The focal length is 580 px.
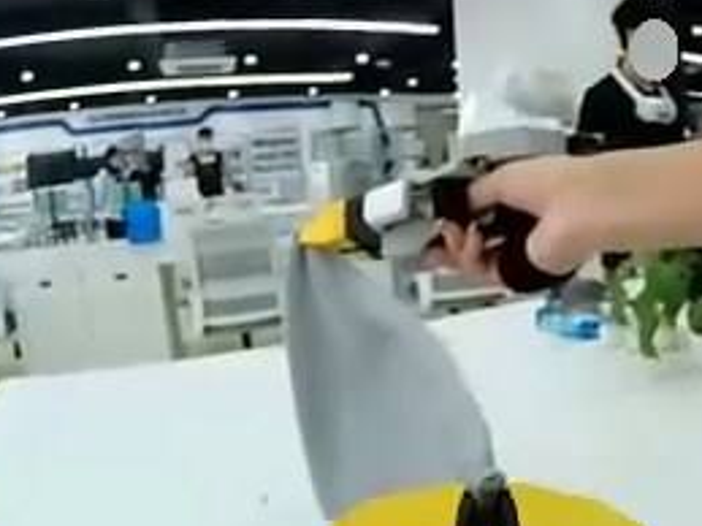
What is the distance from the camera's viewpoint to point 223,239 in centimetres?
291.5

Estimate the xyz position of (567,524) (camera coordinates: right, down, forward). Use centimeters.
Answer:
(3.5, 4.6, 8.7)

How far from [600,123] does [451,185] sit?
1.586 metres

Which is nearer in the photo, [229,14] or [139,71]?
[229,14]

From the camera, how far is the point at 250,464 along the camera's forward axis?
2.323 feet

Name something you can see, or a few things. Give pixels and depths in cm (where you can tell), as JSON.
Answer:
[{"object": "grey towel", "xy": [372, 383]}, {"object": "person", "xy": [632, 88], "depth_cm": 165.0}, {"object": "white table", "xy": [153, 489], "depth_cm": 64.9}]

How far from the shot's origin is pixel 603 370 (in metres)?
0.887

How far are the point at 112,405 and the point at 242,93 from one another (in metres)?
5.762

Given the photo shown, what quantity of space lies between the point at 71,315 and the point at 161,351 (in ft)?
1.628

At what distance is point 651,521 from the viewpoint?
0.469 meters

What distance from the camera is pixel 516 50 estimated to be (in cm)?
354.1

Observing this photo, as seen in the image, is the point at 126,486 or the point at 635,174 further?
the point at 126,486

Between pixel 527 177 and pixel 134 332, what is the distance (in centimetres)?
272.4

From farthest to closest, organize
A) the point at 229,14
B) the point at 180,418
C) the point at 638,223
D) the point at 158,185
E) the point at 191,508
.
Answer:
the point at 158,185 > the point at 229,14 > the point at 180,418 > the point at 191,508 > the point at 638,223

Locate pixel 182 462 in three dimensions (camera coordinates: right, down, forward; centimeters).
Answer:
(-23.7, 26.2, 72.0)

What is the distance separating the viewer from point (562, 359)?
966mm

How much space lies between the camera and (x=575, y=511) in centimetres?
9.1

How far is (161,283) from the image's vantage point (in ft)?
9.050
